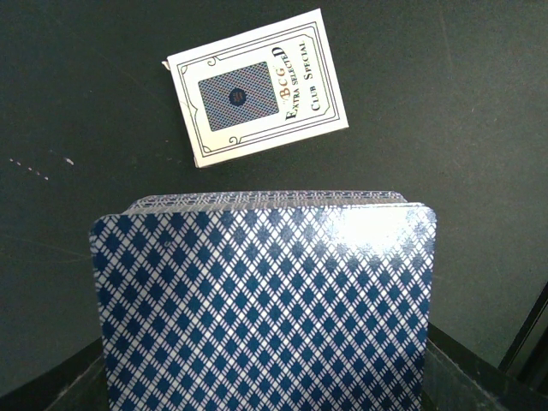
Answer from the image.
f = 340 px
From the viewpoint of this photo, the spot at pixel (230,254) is 7 centimetres away.
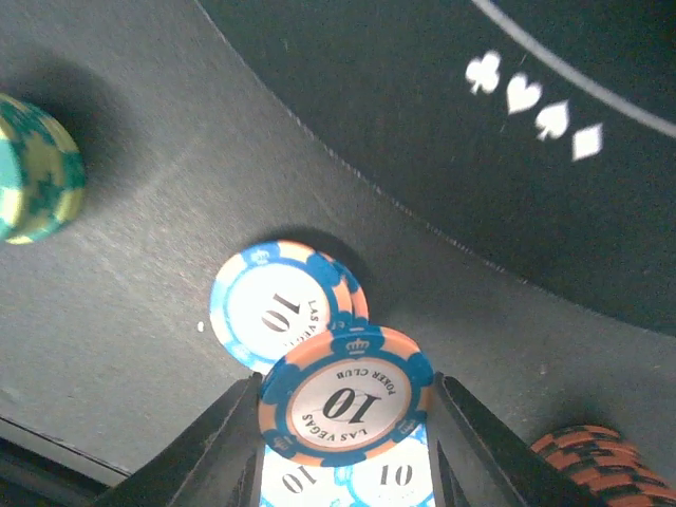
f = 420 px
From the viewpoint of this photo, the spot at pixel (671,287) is 11 centimetres away.
